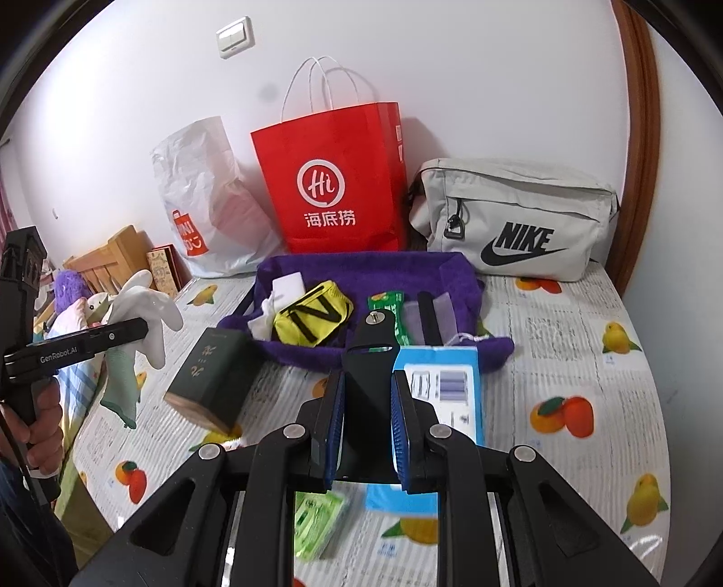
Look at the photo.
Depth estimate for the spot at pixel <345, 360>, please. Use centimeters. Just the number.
12.5
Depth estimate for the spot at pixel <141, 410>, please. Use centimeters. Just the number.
30.8
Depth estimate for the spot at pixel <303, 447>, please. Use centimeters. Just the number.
7.1
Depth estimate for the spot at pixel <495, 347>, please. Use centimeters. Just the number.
27.9
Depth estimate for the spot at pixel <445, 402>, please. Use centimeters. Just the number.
21.8
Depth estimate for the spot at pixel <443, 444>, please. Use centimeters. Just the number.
6.9
